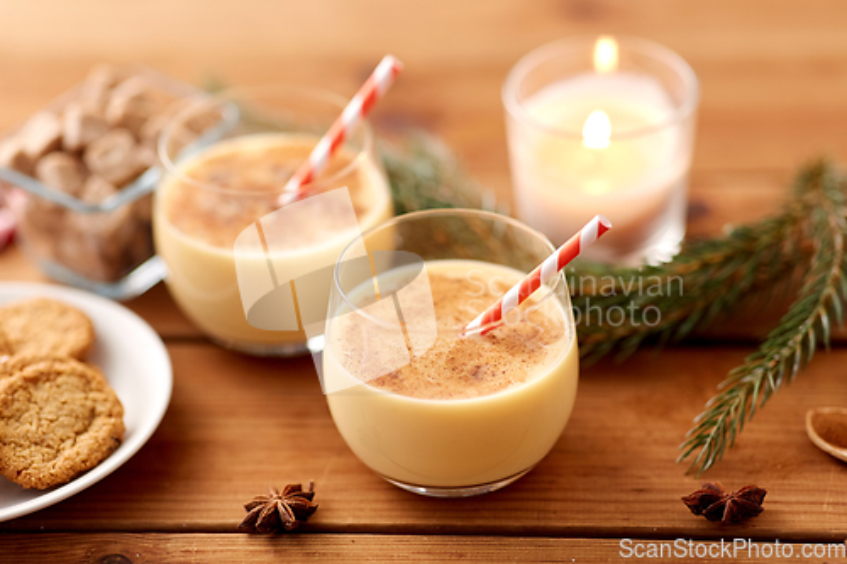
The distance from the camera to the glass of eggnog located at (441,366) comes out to 475 millimetres.
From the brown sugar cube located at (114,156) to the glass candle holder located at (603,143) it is 206 millimetres.
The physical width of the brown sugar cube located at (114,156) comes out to 22 millimetres.
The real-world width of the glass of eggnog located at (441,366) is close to 86 millimetres.
